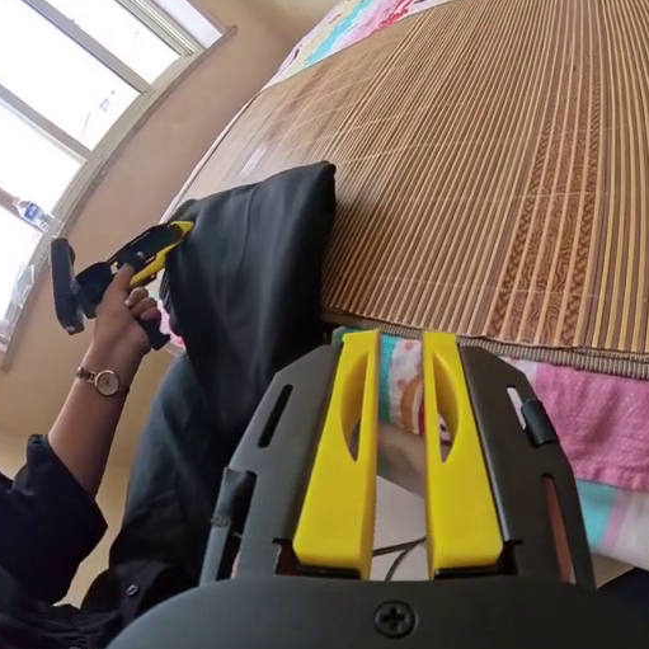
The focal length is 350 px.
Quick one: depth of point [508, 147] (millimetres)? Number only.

336

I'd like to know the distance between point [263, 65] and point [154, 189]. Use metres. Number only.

0.963

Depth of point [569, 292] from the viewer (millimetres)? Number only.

218

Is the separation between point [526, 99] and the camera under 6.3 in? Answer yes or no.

No

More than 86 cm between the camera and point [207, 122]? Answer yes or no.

Yes

